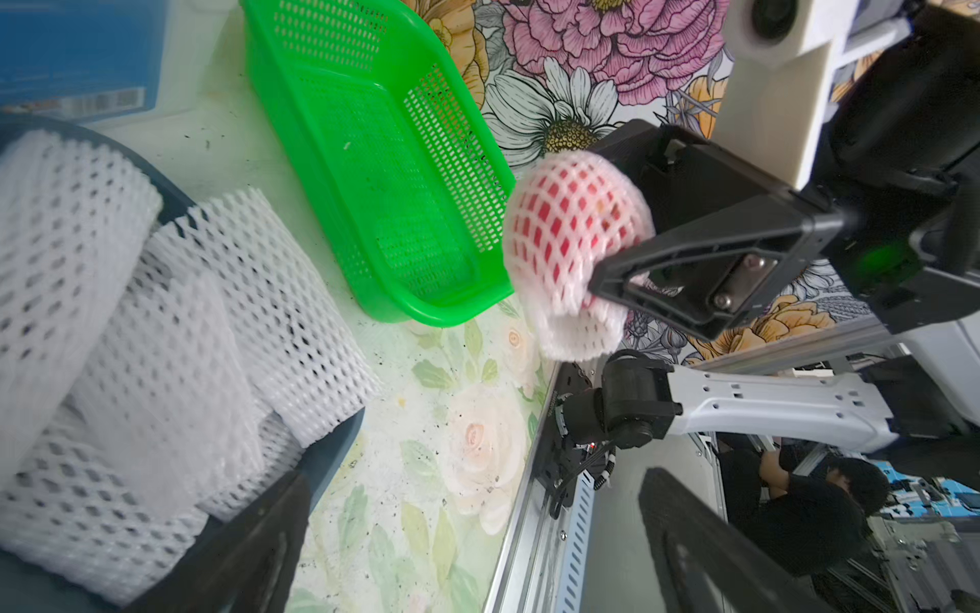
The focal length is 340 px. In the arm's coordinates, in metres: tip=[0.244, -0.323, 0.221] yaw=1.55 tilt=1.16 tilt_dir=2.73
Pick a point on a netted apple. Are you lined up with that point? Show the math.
Netted apple: at (576, 234)
Where the gripper would land, going straight down: (266, 507)
Gap right in the image ≈ 0.031 m
Gap up in the image ≈ 0.089 m
Image right, in the arm's axes = (cos(yaw), sin(yaw)) = (cos(1.55), sin(1.55)) = (0.021, 1.000)
Image up, in the arm's axes = (-sin(yaw), cos(yaw)) = (-1.000, 0.021)
Move = gap right * image right + gap up * image up = 0.031 * (0.021, 1.000) + 0.089 * (-1.000, 0.021) = (-0.088, 0.033) m
New position = tip + move = (0.244, -0.323) + (-0.088, 0.033) = (0.156, -0.290) m
Distance to move = sqrt((-0.088)^2 + 0.033^2) = 0.094 m
Lined up (within 0.02 m)? 0.094 >= 0.02, so no
